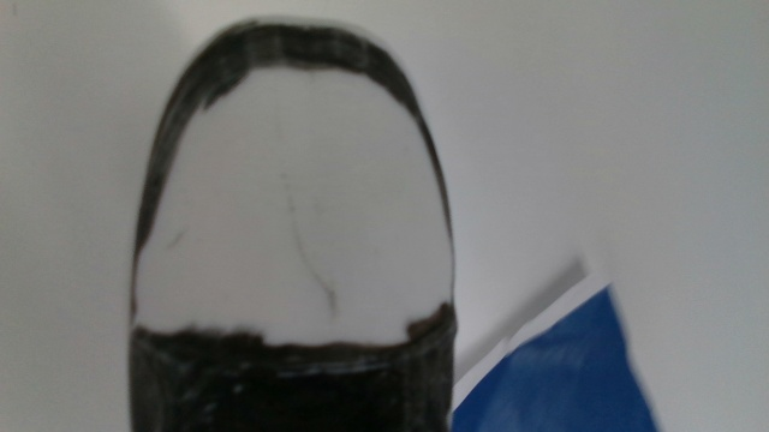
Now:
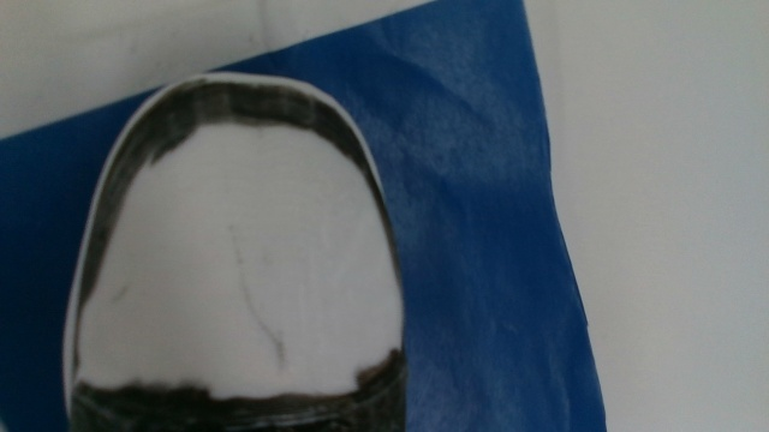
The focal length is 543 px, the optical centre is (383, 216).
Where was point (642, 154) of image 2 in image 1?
[684, 311]
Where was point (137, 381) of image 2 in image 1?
moved
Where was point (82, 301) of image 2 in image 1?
on the gripper
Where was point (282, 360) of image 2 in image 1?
moved
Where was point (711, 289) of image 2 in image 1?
[730, 358]
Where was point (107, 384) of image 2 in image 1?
moved
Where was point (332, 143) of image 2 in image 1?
on the gripper
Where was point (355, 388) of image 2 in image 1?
on the gripper
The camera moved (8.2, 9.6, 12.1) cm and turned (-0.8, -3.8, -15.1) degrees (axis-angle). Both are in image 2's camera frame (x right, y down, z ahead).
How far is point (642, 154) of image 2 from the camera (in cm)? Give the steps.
Match in image 1: (684, 311)
Lens distortion: small
Without the rotation = (684, 311) rotated by (0.8, 3.8, 15.1) degrees = (695, 389)
Disparity in y = 389 − 154 = 235 px
Pixels from centre = 389 − 216 = 173 px
Depth = (focal length × move down − pixels from centre × move ahead) ÷ disparity = (543 × 9.6 − 173 × 12.1) ÷ 235 = (5212.8 − 2093.3) ÷ 235 = 3119.5 ÷ 235 = 13.3 cm
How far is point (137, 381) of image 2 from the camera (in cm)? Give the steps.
Match in image 1: it moved, so can't triangulate
Depth ≈ 8.4 cm
